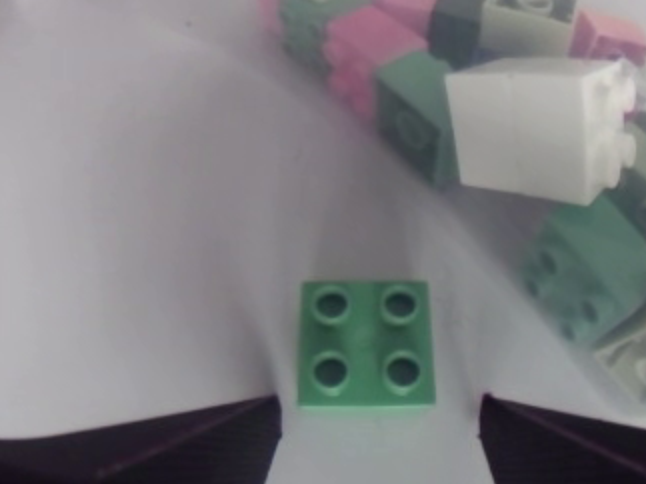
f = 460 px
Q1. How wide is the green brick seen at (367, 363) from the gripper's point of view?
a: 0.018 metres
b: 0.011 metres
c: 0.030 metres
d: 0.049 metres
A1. c

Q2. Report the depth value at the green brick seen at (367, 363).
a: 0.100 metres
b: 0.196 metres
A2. a

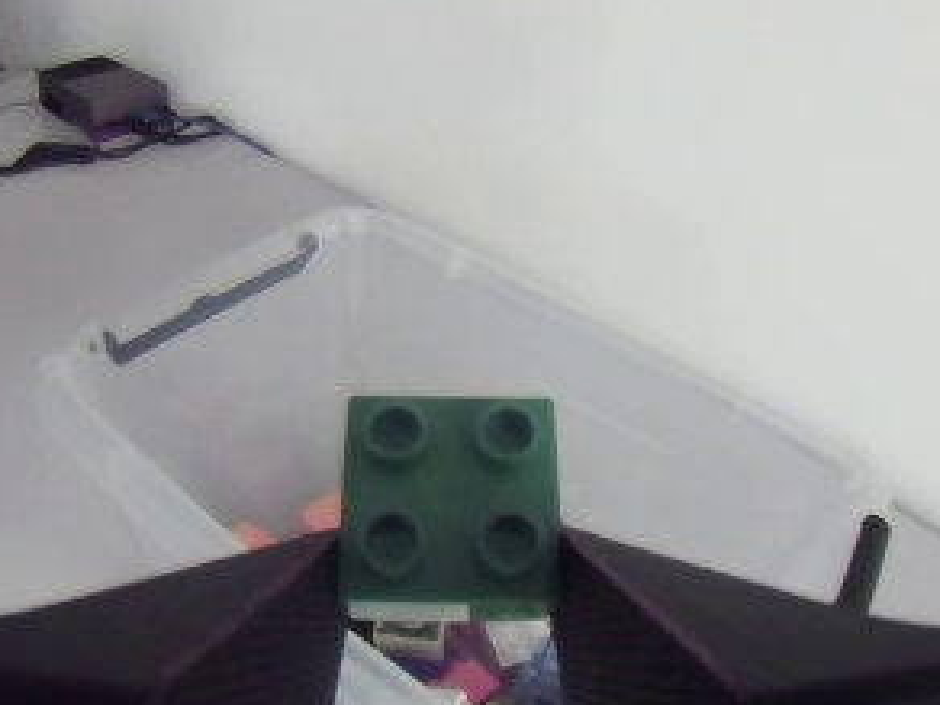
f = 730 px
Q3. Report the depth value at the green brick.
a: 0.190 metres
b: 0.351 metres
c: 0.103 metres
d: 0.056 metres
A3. c

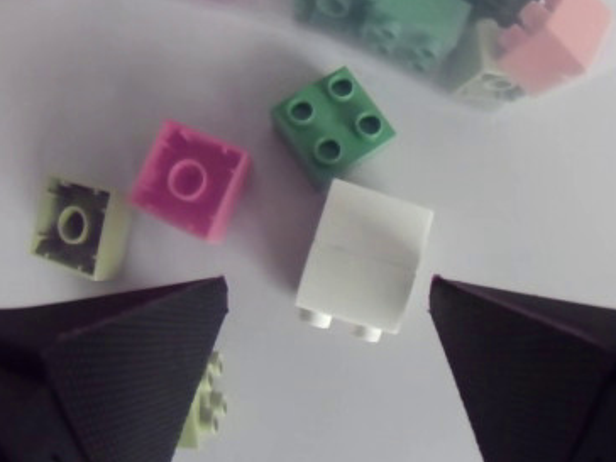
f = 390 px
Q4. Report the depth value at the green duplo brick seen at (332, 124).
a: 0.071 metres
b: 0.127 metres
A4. b

